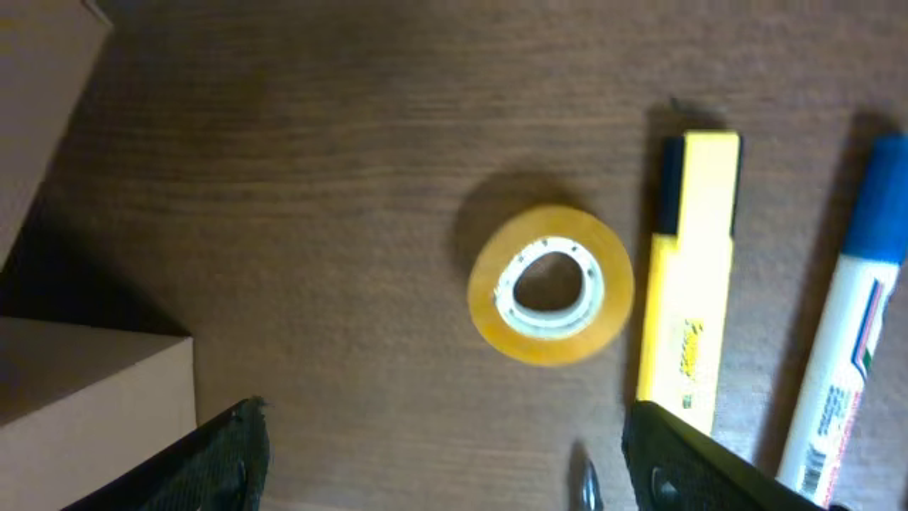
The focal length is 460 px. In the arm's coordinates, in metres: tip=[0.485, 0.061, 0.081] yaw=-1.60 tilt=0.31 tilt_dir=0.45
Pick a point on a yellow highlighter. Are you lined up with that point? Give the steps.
Yellow highlighter: pixel (691, 239)
Going straight down, the gripper lands at: (479, 321)
Offset right in the image ≈ 0.069 m
Offset up in the image ≈ 0.030 m
Image right, in the arm's axes = (cos(yaw), sin(yaw)) = (cos(-1.60), sin(-1.60)) = (-0.029, -1.000)
Image up, in the arm's axes = (-sin(yaw), cos(yaw)) = (1.000, -0.029)
Move = offset right × image right + offset up × image up = 0.069 × (-0.029, -1.000) + 0.030 × (1.000, -0.029) = (0.028, -0.070) m
Target = tip + move = (0.485, 0.061) + (0.028, -0.070) = (0.513, -0.009) m
Distance to move = √(0.028² + (-0.070)²) = 0.075 m
Lined up (within 0.02 m)? 0.075 ≥ 0.02, so no
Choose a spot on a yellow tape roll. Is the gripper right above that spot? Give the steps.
Yellow tape roll: pixel (549, 338)
Going straight down, the gripper lands at: (479, 321)
Offset right in the image ≈ 0.024 m
Offset up in the image ≈ -0.005 m
Image right, in the arm's axes = (cos(yaw), sin(yaw)) = (cos(-1.60), sin(-1.60)) = (-0.029, -1.000)
Image up, in the arm's axes = (-sin(yaw), cos(yaw)) = (1.000, -0.029)
Move = offset right × image right + offset up × image up = 0.024 × (-0.029, -1.000) + (-0.005) × (1.000, -0.029) = (-0.006, -0.024) m
Target = tip + move = (0.485, 0.061) + (-0.006, -0.024) = (0.479, 0.037) m
Distance to move = √((-0.006)² + (-0.024)²) = 0.025 m
Lined up (within 0.02 m)? 0.025 ≥ 0.02, so no
